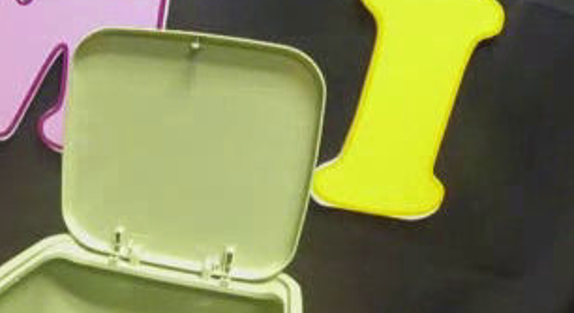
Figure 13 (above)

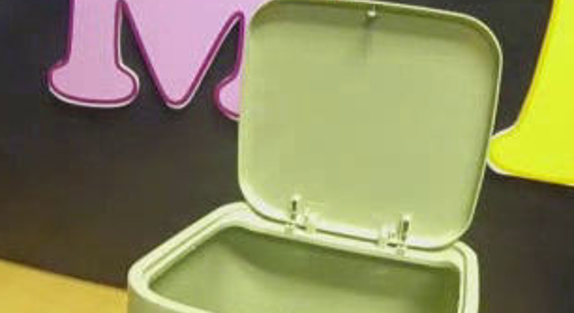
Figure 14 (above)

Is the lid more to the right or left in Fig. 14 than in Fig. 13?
right
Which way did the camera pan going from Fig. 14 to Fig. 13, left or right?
right
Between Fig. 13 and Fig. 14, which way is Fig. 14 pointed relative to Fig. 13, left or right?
left
